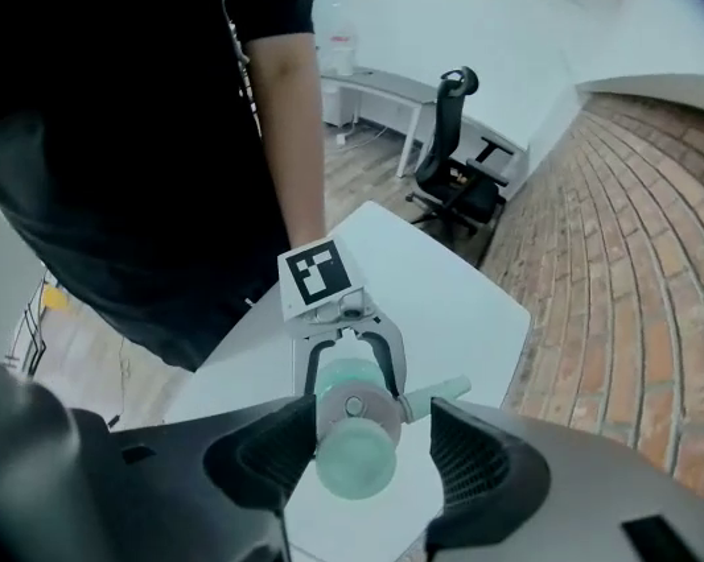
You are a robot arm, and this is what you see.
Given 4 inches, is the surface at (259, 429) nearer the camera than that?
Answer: yes
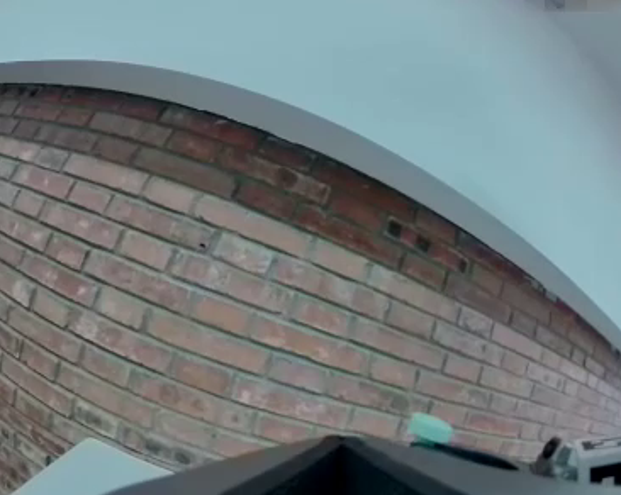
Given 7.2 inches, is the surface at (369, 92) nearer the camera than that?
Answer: no
